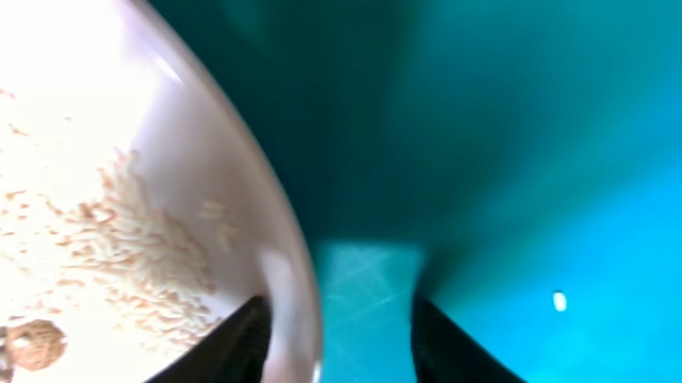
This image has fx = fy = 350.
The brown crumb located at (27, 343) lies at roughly 92 mm from the camera.
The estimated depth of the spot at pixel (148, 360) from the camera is 103 mm.
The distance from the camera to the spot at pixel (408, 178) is 80 mm.
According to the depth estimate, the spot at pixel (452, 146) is 76 mm from the camera.
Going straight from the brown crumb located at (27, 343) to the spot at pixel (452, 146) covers 121 mm.
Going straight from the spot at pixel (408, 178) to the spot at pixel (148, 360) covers 94 mm.
